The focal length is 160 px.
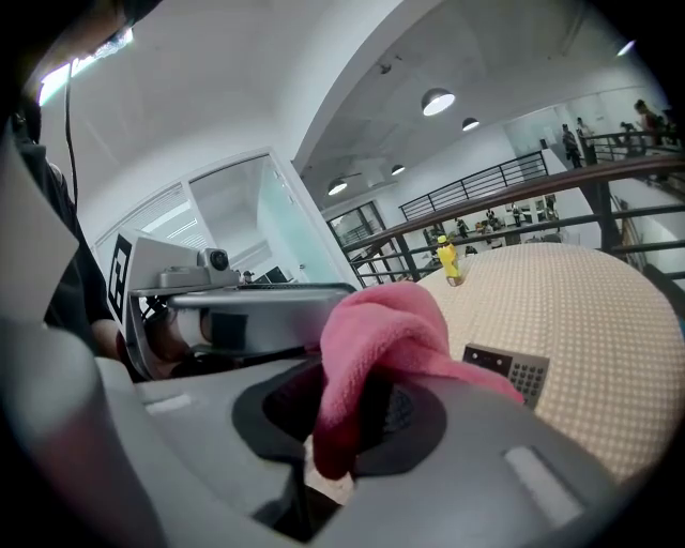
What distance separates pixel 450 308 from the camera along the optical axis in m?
0.56

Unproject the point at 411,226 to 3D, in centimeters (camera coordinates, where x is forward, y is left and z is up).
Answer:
(120.5, -53.6, 36.3)

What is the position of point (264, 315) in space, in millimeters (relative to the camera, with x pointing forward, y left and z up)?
(83, 44, -24)

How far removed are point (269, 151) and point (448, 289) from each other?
216.1 centimetres

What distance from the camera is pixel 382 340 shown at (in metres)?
0.07

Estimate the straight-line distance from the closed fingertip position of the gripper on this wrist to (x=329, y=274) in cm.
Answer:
188.9

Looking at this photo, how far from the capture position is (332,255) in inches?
71.70

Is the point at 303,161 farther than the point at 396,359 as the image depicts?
Yes

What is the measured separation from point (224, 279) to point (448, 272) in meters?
0.78

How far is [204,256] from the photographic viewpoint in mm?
113

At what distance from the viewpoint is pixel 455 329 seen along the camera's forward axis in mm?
453

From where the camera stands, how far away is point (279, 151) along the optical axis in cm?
156.5

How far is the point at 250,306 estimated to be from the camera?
0.08 meters

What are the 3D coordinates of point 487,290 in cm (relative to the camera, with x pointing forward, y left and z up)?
(49.7, -54.8, -7.1)

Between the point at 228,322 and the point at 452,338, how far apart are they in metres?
0.56

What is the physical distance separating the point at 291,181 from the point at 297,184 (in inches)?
2.79

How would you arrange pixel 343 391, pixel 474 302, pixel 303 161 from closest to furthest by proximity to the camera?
pixel 343 391 < pixel 474 302 < pixel 303 161

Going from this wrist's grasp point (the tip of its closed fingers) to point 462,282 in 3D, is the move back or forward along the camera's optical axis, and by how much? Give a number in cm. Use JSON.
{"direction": "forward", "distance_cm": 53.3}

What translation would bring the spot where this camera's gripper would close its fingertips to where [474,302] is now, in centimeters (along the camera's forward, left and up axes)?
(39.2, -49.0, -5.9)

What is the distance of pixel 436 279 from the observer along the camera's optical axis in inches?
31.53

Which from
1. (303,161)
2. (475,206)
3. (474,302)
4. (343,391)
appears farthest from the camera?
(303,161)

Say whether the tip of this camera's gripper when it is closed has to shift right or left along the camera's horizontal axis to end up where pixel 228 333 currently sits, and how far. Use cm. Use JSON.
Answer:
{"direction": "left", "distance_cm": 5.8}

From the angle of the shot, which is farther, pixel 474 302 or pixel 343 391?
pixel 474 302

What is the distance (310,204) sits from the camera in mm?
1730

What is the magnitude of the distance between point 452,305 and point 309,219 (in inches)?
62.11

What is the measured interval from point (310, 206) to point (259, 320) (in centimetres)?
184.8

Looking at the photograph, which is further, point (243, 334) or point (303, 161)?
point (303, 161)
